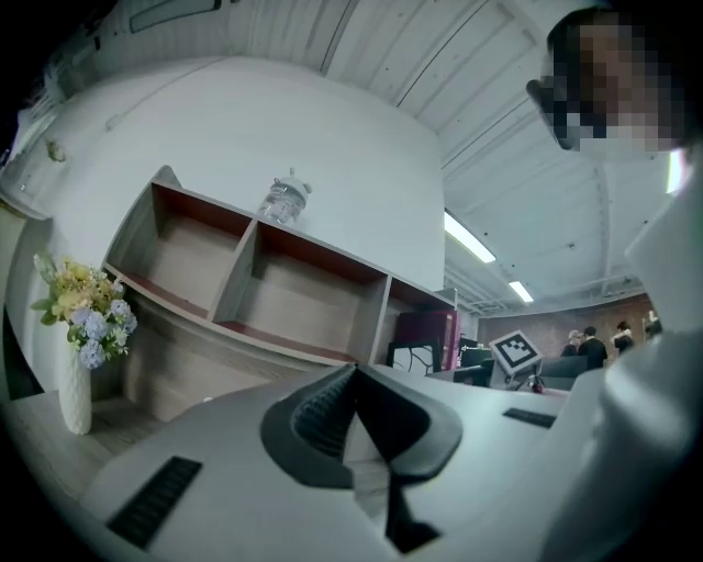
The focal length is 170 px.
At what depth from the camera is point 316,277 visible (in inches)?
17.22

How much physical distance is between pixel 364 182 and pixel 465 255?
2778mm

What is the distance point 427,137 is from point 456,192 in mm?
894

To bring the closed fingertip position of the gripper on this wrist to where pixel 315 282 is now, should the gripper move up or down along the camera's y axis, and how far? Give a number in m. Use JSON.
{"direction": "up", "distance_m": 0.047}

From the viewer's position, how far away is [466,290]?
348.2cm

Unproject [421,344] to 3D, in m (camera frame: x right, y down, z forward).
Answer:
(0.149, 0.137, 0.325)

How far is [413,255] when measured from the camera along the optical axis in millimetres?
593

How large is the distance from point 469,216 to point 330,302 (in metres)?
2.323

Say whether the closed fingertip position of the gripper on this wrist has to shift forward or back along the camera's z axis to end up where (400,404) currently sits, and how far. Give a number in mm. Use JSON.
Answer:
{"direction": "back", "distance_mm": 45}

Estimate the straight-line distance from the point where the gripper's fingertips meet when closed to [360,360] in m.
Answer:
0.260

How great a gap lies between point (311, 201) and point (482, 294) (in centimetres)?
450.6

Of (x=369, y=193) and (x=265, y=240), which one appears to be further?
(x=369, y=193)

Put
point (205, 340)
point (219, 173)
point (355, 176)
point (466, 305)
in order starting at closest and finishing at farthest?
point (205, 340)
point (219, 173)
point (355, 176)
point (466, 305)

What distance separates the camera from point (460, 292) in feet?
11.915

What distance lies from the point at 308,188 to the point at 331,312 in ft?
1.055

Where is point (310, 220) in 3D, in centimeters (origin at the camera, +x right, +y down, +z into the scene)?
(-12.1, -17.7, 46.3)

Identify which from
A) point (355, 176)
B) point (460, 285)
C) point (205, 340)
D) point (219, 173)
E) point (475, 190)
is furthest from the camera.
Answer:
point (460, 285)

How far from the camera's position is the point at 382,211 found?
22.85 inches

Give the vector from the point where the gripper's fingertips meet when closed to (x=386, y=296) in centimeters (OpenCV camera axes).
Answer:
(6.7, -1.7, 24.3)

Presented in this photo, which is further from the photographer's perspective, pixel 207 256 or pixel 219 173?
pixel 219 173

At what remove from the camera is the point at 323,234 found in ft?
1.543

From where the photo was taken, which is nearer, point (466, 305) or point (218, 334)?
point (218, 334)

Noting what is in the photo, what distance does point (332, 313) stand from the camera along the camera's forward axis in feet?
1.420

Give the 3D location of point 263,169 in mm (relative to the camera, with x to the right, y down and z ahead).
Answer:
(-282, -354, 434)

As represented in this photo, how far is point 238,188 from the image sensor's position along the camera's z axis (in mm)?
393

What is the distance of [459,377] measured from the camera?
198 mm

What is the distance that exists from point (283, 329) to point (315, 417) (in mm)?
349
